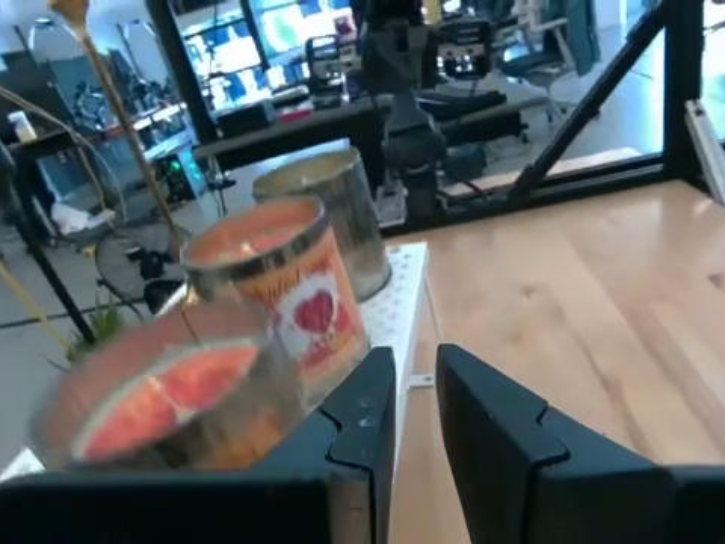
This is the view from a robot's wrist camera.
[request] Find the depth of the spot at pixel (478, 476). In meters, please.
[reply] 0.08 meters
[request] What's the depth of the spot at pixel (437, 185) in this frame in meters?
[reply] 0.74 meters
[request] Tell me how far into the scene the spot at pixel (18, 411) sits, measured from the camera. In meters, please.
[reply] 2.15 meters
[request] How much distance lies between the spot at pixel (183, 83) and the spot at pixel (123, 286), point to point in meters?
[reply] 1.79 meters
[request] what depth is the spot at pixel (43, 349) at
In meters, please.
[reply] 2.62 meters
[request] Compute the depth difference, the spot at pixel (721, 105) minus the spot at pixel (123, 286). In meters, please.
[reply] 0.44 meters
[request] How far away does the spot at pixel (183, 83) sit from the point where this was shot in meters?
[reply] 1.00 meters
